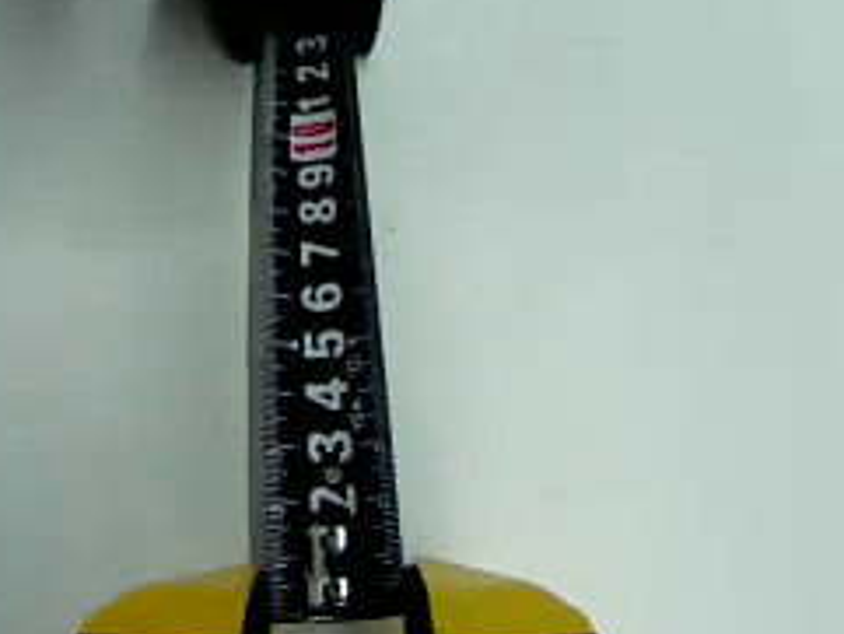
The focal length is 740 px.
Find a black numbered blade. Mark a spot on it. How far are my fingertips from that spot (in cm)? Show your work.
Where the fingertips would meet: at (337, 558), depth ≈ 12.5 cm
Black numbered blade: at (330, 541), depth ≈ 11.6 cm
Ahead = object depth − fingertip depth = 11.6 − 12.5 = -0.9 cm
Right of the fingertips ≈ -0.1 cm
Down from the fingertips ≈ -0.8 cm
Total distance = √(ahead² + right² + down²) = √((-0.9)² + (-0.1)² + (-0.8)²) = 1.2 cm
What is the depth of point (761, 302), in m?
0.15
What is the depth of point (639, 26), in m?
0.20
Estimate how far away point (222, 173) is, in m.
0.18
